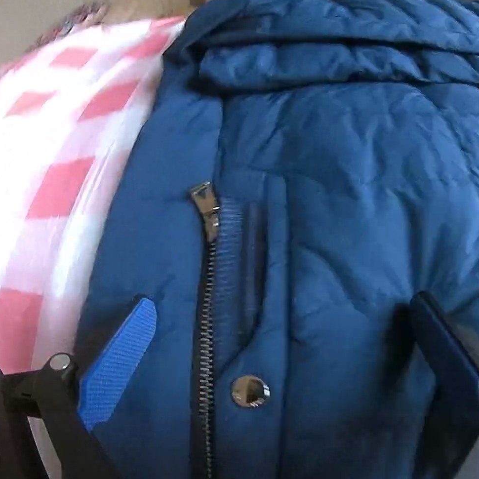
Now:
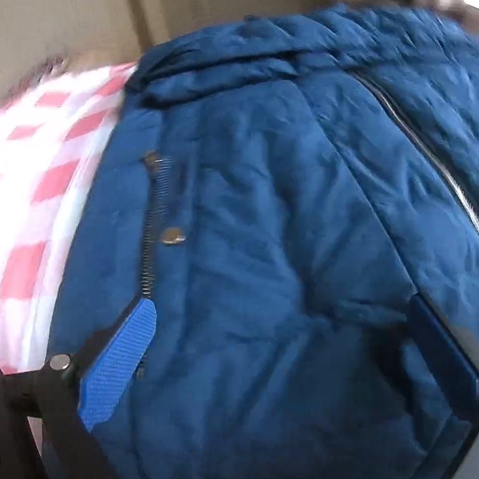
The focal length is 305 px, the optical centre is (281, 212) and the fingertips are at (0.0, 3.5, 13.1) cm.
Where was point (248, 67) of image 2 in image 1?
[356, 56]
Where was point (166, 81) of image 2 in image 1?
[231, 55]
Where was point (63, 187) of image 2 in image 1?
[69, 201]
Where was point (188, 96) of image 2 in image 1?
[264, 85]
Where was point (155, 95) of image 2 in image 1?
[214, 75]
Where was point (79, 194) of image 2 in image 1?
[92, 221]
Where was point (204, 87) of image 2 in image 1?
[290, 75]
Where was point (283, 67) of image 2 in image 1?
[408, 66]
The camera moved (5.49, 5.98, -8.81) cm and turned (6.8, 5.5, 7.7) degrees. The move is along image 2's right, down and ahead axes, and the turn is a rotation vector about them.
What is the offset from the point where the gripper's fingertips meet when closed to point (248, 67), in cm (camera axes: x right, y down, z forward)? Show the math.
In image 1: (356, 56)
Lens distortion: too large to triangulate
Estimated depth ≈ 29.1 cm
Right of the camera ≈ -3.4 cm
Down from the camera ≈ -15.1 cm
From the fingertips = (right, down, depth) - fingertips = (-3.4, -15.1, 29.1) - (0.0, 3.5, 13.1) = (-3.4, -18.6, 16.0) cm
Between the fingers? no
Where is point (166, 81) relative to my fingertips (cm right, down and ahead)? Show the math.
In image 1: (231, 55)
Lens distortion: too large to triangulate
Estimated depth ≈ 28.9 cm
Right of the camera ≈ -12.3 cm
Down from the camera ≈ -14.1 cm
From the fingertips = (right, down, depth) - fingertips = (-12.3, -14.1, 28.9) - (0.0, 3.5, 13.1) = (-12.3, -17.6, 15.8) cm
Between the fingers? no
